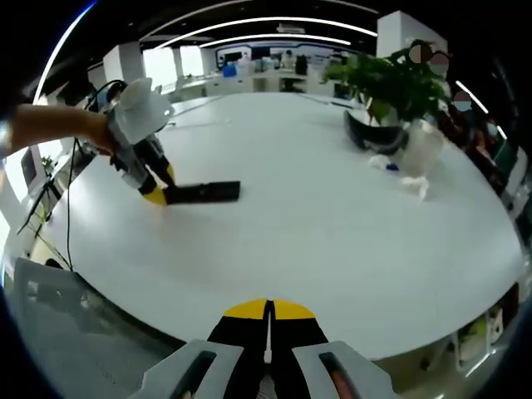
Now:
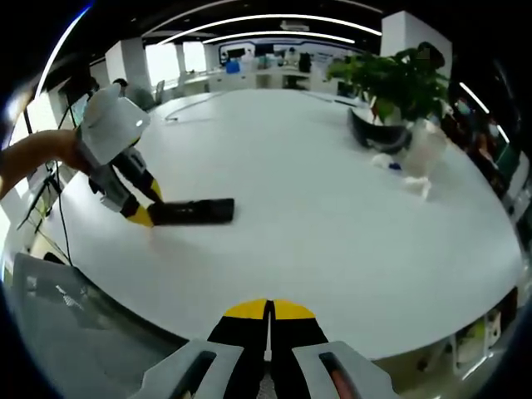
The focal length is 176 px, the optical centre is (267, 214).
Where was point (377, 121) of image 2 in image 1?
[374, 122]
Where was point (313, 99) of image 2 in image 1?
[310, 101]
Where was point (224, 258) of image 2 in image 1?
[223, 262]
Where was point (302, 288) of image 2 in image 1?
[300, 291]
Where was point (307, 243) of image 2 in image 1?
[305, 245]
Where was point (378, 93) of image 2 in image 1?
[374, 94]
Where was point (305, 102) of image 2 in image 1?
[302, 105]
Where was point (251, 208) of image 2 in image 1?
[249, 212]
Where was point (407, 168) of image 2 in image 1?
[405, 168]
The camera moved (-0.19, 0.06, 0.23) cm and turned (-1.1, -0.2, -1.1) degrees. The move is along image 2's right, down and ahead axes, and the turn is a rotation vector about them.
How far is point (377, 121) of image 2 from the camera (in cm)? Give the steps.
Match in image 1: (374, 122)
Lens distortion: too large to triangulate
Depth: about 37.5 cm
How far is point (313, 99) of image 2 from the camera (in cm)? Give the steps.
Match in image 1: (310, 101)
Lens distortion: too large to triangulate
Depth: about 69.5 cm
